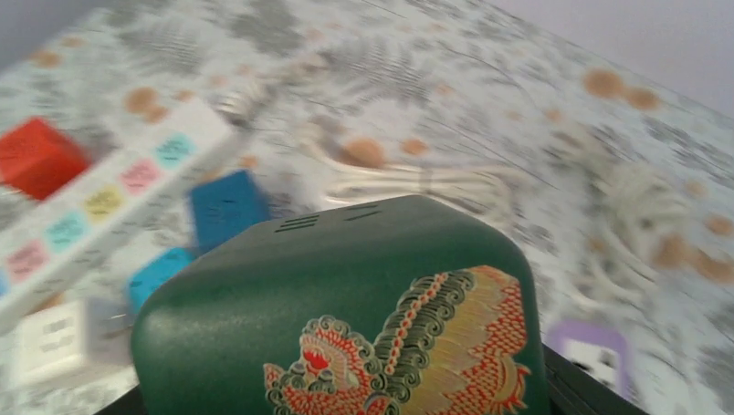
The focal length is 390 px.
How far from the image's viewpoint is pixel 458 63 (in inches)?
17.54

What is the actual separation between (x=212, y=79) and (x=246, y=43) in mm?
67

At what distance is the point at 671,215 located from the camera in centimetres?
30.5

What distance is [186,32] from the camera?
1.706 feet

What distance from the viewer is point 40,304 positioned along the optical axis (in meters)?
0.365

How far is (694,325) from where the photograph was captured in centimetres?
30.6

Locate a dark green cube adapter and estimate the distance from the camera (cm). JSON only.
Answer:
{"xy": [347, 321], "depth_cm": 5.1}

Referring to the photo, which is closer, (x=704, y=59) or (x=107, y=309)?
(x=107, y=309)

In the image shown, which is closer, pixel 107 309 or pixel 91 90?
pixel 107 309

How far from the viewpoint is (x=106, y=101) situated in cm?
48.1

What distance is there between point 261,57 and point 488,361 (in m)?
0.500

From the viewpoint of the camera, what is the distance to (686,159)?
14.43 inches

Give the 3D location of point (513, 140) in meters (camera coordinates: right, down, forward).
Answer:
(0.146, -0.067, 0.395)

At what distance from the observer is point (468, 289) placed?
53 mm

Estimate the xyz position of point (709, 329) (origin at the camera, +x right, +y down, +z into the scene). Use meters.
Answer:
(0.266, 0.095, 0.303)

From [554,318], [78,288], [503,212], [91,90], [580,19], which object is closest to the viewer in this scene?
[554,318]

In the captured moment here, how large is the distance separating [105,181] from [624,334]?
0.491 metres

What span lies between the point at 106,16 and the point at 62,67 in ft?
0.328
